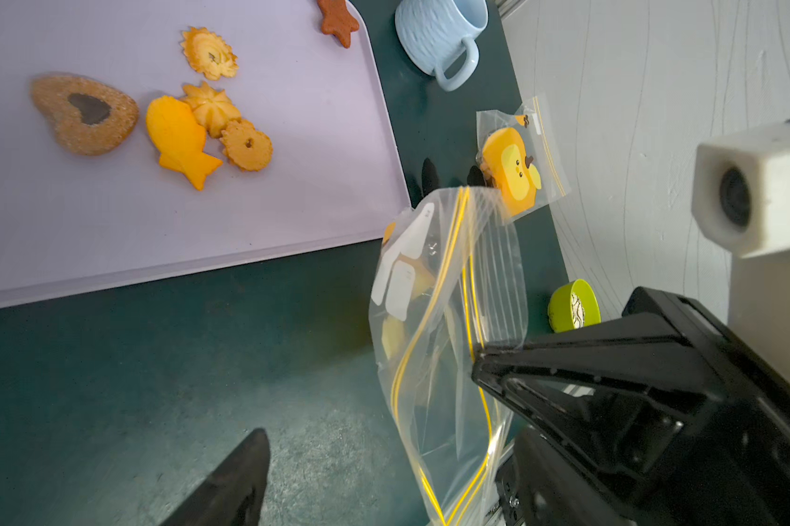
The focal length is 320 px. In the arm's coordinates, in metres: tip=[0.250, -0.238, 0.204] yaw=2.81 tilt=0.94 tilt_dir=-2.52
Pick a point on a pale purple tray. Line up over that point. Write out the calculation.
Pale purple tray: at (62, 224)
Spot straight below the gripper: (234, 396)
Error right in the image ~ -0.111 m
Error up in the image ~ 0.101 m
Image right, in the arm's axes = (cos(yaw), sin(yaw)) = (cos(2.81), sin(2.81)) = (-0.946, 0.326)
Image up, in the arm's axes = (-sin(yaw), cos(yaw)) = (-0.326, -0.946)
Move = error right * image right + error up * image up = -0.111 * (-0.946, 0.326) + 0.101 * (-0.326, -0.946) = (0.072, -0.132) m
Goal = tip + move = (0.250, -0.238) + (0.072, -0.132) = (0.322, -0.370) m
Length of the move = sqrt(0.072**2 + (-0.132)**2) = 0.150 m
Lined up before the move (within 0.02 m)? 0.150 >= 0.02, so no
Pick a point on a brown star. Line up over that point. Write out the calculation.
Brown star: at (337, 24)
Spot straight below the gripper: (234, 396)
Error right in the image ~ 0.058 m
Error up in the image ~ 0.355 m
Image right, in the arm's axes = (cos(yaw), sin(yaw)) = (cos(2.81), sin(2.81)) = (-0.946, 0.326)
Image up, in the arm's axes = (-sin(yaw), cos(yaw)) = (-0.326, -0.946)
Move = error right * image right + error up * image up = 0.058 * (-0.946, 0.326) + 0.355 * (-0.326, -0.946) = (-0.171, -0.317) m
Goal = tip + move = (0.250, -0.238) + (-0.171, -0.317) = (0.079, -0.555) m
Length of the move = sqrt((-0.171)**2 + (-0.317)**2) = 0.360 m
Lined up before the move (within 0.02 m)? 0.360 >= 0.02, so no
